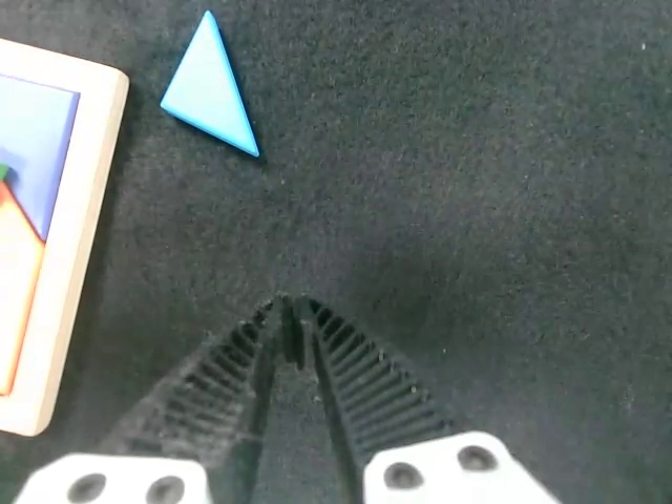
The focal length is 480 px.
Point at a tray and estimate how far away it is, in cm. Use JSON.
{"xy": [74, 209], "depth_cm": 15.3}
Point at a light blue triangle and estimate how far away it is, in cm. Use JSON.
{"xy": [212, 91], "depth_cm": 15.1}
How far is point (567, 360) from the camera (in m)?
0.160
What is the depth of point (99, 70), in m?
0.152
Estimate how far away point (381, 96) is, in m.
0.159
